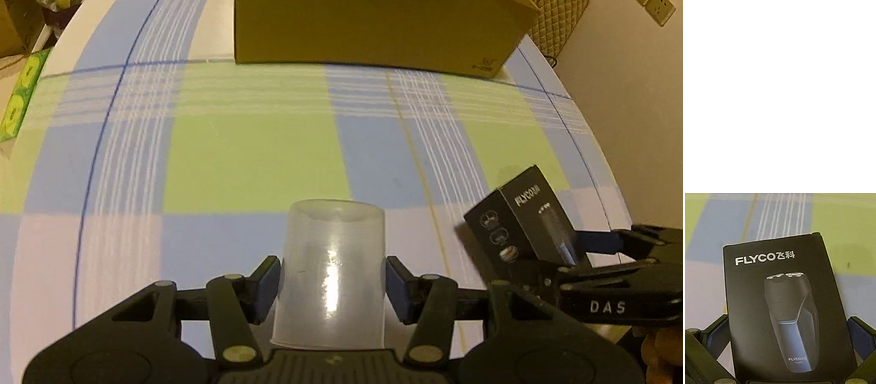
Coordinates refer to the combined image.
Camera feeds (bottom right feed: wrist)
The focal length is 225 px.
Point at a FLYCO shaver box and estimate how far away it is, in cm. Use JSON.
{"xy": [787, 313], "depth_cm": 11.9}
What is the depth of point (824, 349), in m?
0.111
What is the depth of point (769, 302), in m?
0.125
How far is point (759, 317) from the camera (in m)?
0.122
